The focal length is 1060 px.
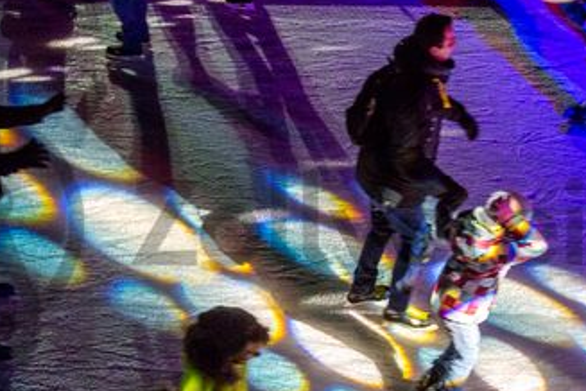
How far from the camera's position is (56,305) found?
5.49m

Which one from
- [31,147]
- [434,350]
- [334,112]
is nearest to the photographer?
[31,147]

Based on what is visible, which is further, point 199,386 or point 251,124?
point 251,124

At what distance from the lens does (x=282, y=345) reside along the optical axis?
211 inches

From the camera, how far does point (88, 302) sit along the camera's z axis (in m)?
5.54

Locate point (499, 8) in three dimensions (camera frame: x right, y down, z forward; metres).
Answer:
(1.97, -1.80, 10.32)

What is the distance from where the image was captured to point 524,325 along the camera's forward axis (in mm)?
5674

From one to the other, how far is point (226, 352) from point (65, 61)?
559cm

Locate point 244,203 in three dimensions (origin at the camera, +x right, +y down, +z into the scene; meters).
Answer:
(-0.30, 0.05, 6.63)

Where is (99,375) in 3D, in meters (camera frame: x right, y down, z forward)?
(-0.92, 0.86, 4.99)

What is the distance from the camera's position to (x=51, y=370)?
5.00 meters

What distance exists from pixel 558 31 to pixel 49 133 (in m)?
4.91

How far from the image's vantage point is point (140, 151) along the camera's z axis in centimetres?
717

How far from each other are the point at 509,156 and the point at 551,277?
1.51 metres

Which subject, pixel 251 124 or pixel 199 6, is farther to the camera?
pixel 199 6

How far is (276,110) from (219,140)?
2.31ft

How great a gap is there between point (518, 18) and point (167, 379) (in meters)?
6.28

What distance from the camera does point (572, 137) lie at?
25.5ft

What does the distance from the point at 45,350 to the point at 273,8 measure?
549 cm

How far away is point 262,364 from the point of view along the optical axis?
5.18m

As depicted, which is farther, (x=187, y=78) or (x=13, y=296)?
(x=187, y=78)

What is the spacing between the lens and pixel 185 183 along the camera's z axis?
6814 mm

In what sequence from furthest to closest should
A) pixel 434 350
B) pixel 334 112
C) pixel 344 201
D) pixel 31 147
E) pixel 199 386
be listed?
pixel 334 112
pixel 344 201
pixel 434 350
pixel 31 147
pixel 199 386
